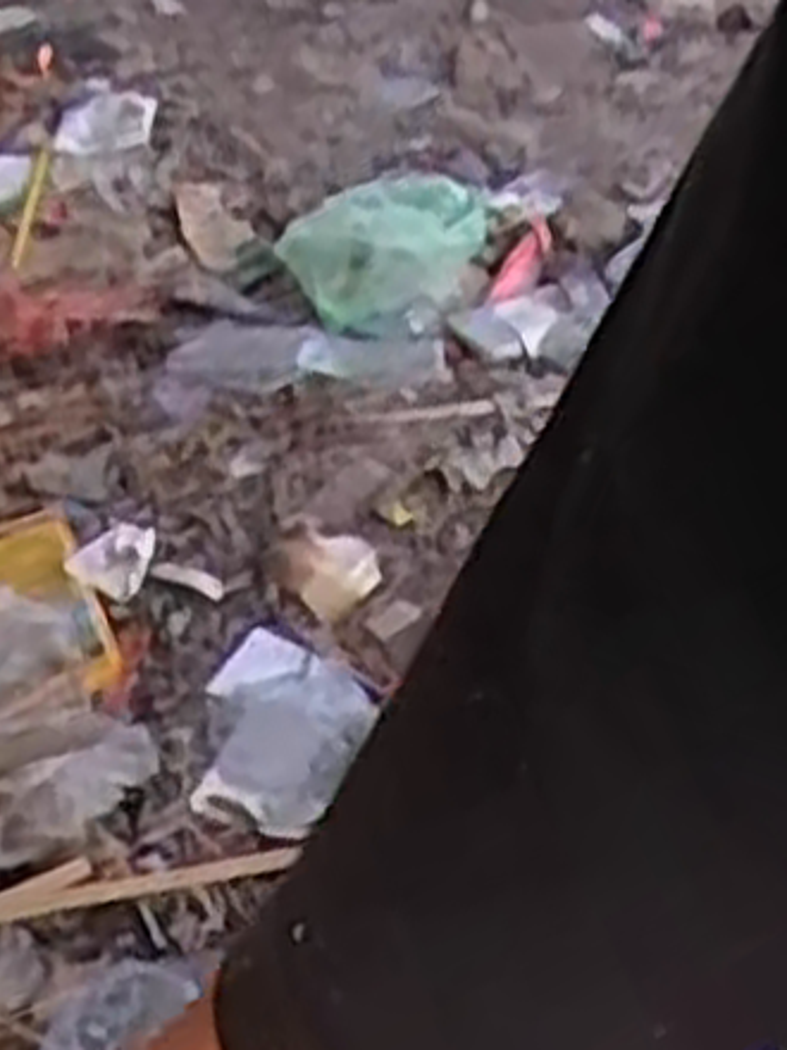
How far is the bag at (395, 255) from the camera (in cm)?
146.4
